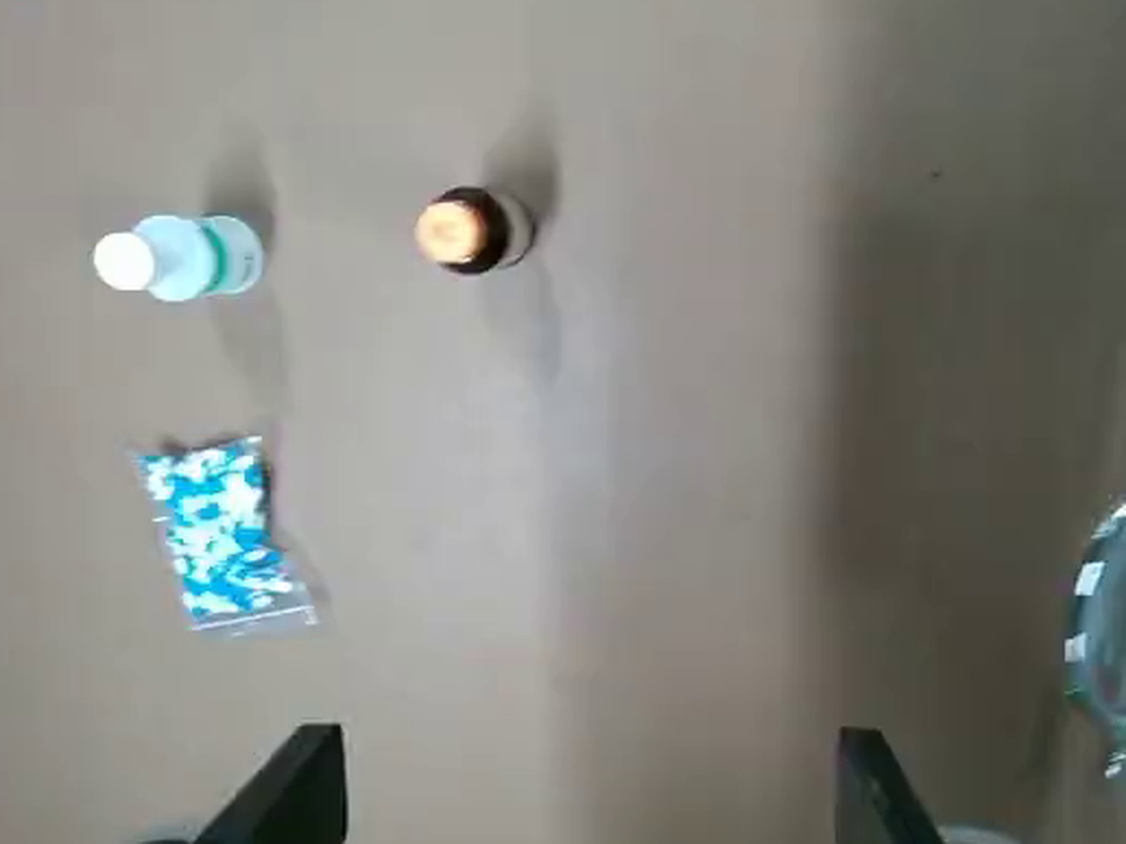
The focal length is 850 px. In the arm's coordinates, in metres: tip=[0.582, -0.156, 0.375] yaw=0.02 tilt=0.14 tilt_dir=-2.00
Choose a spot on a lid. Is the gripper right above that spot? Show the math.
Lid: at (125, 264)
Where the gripper would land: (675, 397)
Gap right in the image ≈ -0.275 m
Gap up in the image ≈ 0.083 m
Image right, in the arm's axes = (cos(yaw), sin(yaw)) = (cos(0.02), sin(0.02)) = (1.000, 0.020)
Image up, in the arm's axes = (-sin(yaw), cos(yaw)) = (-0.020, 1.000)
Move = gap right × image right + gap up × image up = -0.275 × (1.000, 0.020) + 0.083 × (-0.020, 1.000) = (-0.277, 0.077) m
Target = tip + move = (0.582, -0.156) + (-0.277, 0.077) = (0.305, -0.079) m
Distance to move = √((-0.277)² + 0.077²) = 0.288 m
Lined up (within 0.02 m)? 0.288 ≥ 0.02, so no
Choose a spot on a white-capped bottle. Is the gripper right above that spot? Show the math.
White-capped bottle: at (173, 258)
Where the gripper would land: (675, 397)
Gap right in the image ≈ -0.261 m
Gap up in the image ≈ 0.085 m
Image right, in the arm's axes = (cos(yaw), sin(yaw)) = (cos(0.02), sin(0.02)) = (1.000, 0.020)
Image up, in the arm's axes = (-sin(yaw), cos(yaw)) = (-0.020, 1.000)
Move = gap right × image right + gap up × image up = -0.261 × (1.000, 0.020) + 0.085 × (-0.020, 1.000) = (-0.263, 0.080) m
Target = tip + move = (0.582, -0.156) + (-0.263, 0.080) = (0.319, -0.076) m
Distance to move = √((-0.263)² + 0.080²) = 0.275 m
Lined up (within 0.02 m)? 0.275 ≥ 0.02, so no
